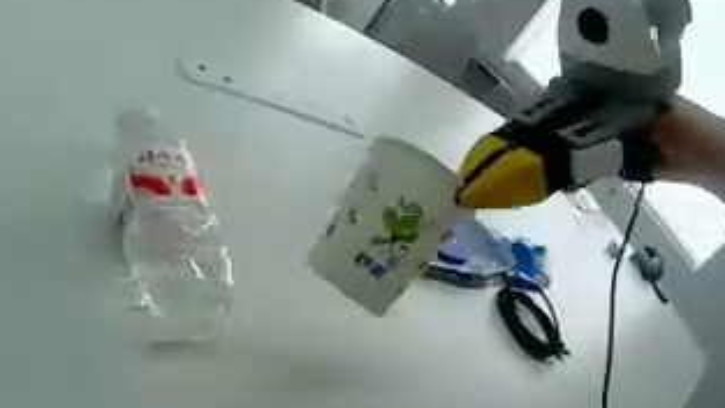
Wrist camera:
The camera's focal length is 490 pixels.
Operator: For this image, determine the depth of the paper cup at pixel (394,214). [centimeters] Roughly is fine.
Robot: About 25 cm
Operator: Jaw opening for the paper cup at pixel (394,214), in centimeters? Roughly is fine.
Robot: About 6 cm
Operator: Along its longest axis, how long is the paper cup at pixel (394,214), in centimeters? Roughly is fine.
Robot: About 9 cm
